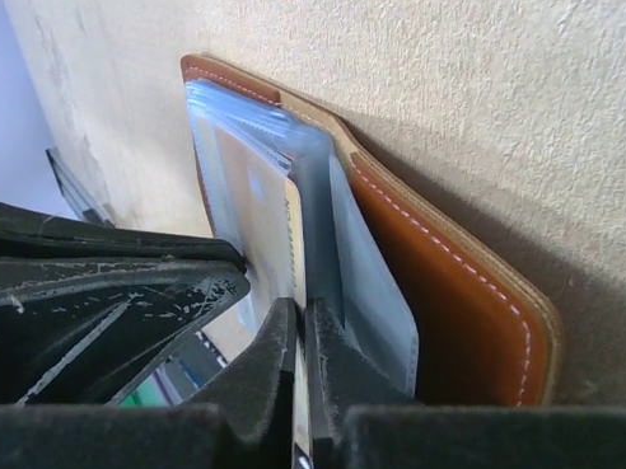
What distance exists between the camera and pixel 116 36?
266 millimetres

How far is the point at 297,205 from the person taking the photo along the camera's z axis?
0.438 feet

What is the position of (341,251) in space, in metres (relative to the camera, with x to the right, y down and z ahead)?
(0.007, 0.004, 0.140)

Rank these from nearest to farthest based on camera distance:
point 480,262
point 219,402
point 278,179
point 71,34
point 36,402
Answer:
point 219,402 → point 480,262 → point 278,179 → point 36,402 → point 71,34

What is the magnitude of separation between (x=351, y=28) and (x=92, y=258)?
0.333ft

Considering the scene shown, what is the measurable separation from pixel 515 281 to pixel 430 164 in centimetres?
2.9

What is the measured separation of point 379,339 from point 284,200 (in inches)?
1.63

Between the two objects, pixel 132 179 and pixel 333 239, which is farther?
pixel 132 179

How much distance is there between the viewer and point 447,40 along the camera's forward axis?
96mm

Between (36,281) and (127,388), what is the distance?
0.05 m

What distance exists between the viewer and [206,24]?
0.575 ft

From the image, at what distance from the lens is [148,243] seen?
17.1 centimetres

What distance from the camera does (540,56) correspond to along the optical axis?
8.2 centimetres

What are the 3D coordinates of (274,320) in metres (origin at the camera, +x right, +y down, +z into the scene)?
(-0.009, 0.019, 0.121)

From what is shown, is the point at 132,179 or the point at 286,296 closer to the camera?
the point at 286,296

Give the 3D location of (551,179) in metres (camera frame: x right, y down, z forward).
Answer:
(0.038, -0.009, 0.088)

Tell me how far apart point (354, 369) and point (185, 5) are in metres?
0.14

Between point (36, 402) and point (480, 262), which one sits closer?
point (480, 262)

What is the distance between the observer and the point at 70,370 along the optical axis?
0.16 metres

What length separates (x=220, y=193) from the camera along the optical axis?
0.591 feet

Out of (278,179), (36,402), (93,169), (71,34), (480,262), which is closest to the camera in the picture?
(480,262)

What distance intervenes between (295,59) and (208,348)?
0.800ft

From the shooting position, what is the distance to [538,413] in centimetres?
3.4
